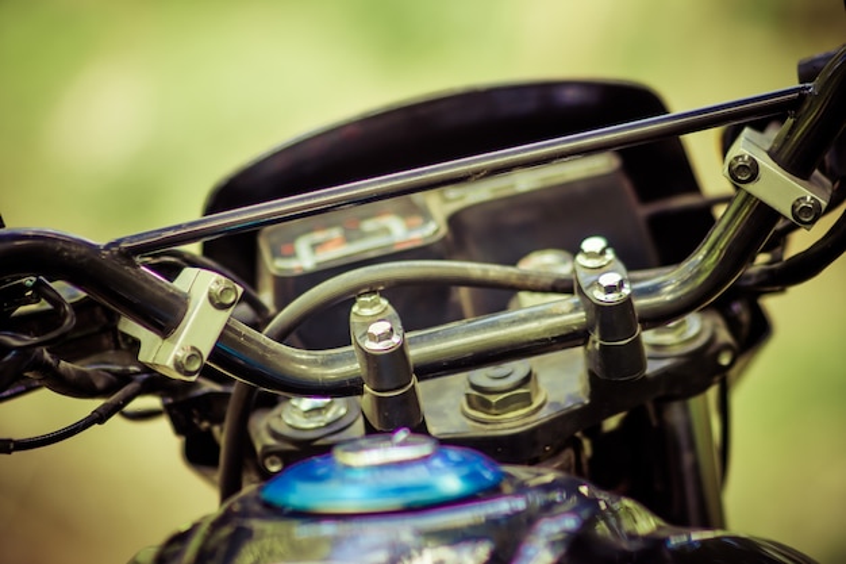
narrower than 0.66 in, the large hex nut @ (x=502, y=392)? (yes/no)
No
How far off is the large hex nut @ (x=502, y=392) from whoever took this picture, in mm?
About 616 mm
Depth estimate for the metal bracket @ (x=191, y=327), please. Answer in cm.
About 52.9 cm
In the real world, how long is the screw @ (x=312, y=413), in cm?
About 2.8 cm
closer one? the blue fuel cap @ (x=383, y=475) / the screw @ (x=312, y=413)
The blue fuel cap
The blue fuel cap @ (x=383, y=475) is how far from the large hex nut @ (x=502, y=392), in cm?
About 12.4 cm
